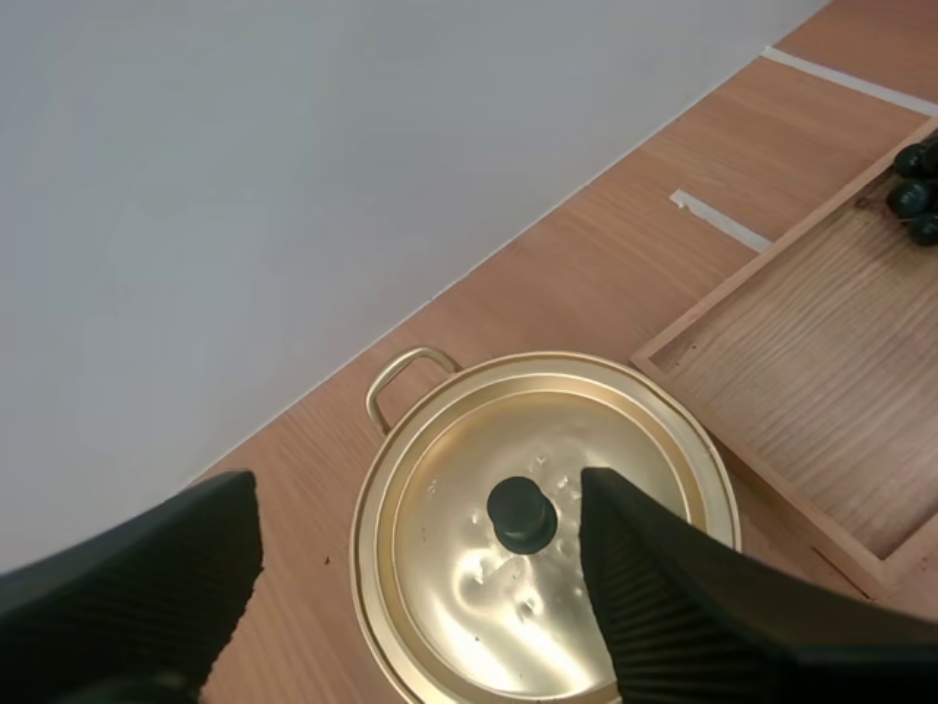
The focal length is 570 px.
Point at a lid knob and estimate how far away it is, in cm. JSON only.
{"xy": [522, 511], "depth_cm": 22.5}
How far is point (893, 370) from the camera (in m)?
0.303
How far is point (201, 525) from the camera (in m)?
0.091
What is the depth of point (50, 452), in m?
0.322
